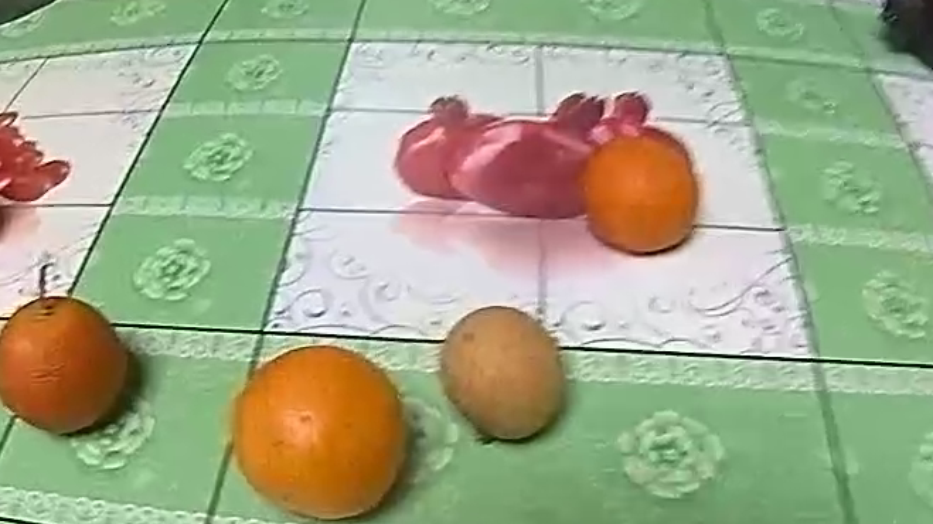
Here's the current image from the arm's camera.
Question: How far into the scene is the tan fruit, counting from the camera, in cm?
Answer: ~17.2 cm

Question: Determine the physical width of the tan fruit. Give it in cm.
Answer: ~2.5 cm

